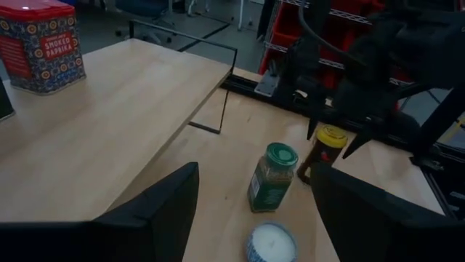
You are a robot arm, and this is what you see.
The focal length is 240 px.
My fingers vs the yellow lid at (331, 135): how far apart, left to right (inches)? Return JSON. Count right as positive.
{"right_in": 5.7}
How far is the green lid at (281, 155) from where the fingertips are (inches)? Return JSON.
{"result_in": 8.3}
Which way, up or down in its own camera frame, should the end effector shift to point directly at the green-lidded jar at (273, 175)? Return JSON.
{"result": "down"}
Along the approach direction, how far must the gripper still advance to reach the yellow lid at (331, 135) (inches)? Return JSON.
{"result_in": 10.0}
